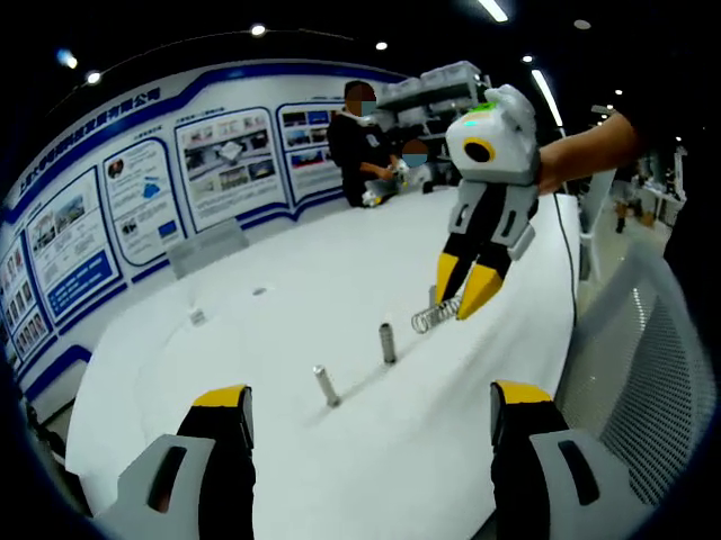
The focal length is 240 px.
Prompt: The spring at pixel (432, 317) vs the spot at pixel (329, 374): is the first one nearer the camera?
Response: Yes.

